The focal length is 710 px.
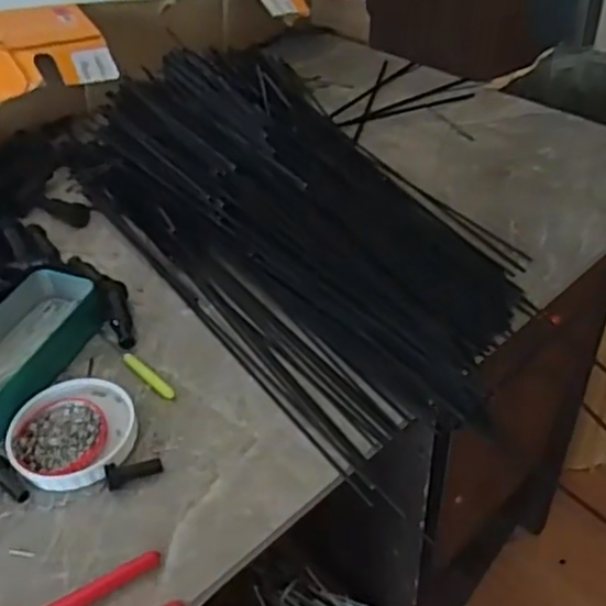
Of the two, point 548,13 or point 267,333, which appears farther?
point 548,13

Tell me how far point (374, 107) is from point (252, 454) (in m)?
0.546

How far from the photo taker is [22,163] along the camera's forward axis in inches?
32.73

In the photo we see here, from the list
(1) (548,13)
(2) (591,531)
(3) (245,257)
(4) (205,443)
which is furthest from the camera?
(1) (548,13)

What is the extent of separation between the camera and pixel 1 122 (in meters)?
0.861

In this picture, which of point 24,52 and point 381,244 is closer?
point 381,244

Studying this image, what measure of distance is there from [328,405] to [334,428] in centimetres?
2.2

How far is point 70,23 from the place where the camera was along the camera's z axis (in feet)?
2.792

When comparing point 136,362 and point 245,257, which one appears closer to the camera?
point 136,362

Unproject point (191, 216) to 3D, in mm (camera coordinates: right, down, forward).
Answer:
(-107, -83, 689)

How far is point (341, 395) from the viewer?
532 millimetres

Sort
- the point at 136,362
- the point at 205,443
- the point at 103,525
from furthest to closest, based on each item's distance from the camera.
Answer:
the point at 136,362 > the point at 205,443 > the point at 103,525

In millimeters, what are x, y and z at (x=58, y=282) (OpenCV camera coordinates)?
(-219, -18, 639)

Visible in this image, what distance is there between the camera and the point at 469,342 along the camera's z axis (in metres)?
0.540

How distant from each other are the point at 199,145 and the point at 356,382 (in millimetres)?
333

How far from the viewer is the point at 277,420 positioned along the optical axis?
0.518 metres

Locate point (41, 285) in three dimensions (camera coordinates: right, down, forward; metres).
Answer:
(-0.231, -0.015, 0.629)

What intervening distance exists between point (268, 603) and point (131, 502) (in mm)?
801

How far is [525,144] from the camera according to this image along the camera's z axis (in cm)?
80.1

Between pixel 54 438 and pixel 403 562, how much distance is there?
0.627m

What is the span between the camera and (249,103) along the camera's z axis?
0.815m

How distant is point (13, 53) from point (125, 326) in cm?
38.2

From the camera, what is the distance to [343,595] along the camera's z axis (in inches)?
45.45
